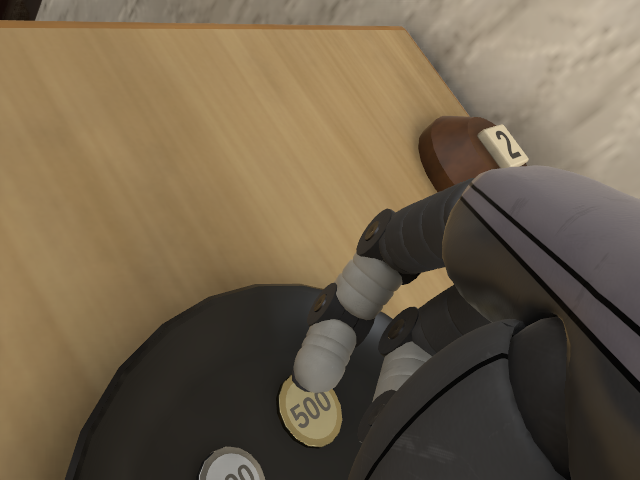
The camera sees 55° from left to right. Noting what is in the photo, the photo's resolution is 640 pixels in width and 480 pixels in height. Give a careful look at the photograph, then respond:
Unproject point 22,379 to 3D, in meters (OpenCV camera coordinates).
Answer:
(-0.084, 0.039, 0.172)

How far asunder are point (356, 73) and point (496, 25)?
12.2 centimetres

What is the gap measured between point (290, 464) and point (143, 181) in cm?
11.7

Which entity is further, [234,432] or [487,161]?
[487,161]

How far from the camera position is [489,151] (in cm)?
35.8

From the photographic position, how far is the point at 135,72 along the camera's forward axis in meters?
0.262

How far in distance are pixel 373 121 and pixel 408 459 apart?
295 mm

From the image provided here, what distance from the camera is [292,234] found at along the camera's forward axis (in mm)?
267

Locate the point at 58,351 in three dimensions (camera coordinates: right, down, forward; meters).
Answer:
(-0.078, 0.033, 0.182)

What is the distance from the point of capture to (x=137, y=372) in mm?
171

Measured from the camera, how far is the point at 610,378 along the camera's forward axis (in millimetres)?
61

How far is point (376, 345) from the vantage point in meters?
0.238

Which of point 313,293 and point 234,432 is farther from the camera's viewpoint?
point 313,293

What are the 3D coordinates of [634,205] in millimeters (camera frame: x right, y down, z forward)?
(45, -5, 88)

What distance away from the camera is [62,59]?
0.795 ft

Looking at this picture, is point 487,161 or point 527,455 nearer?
point 527,455

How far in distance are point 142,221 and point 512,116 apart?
0.992 ft

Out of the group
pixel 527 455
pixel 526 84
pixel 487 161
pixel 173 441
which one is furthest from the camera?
pixel 526 84

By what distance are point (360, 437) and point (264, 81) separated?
216 millimetres

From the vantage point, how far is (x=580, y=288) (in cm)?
7.4

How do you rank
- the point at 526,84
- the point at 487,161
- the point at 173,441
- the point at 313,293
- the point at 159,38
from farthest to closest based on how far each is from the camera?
the point at 526,84
the point at 487,161
the point at 159,38
the point at 313,293
the point at 173,441

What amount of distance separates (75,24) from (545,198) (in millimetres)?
229

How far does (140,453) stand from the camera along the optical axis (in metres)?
0.168
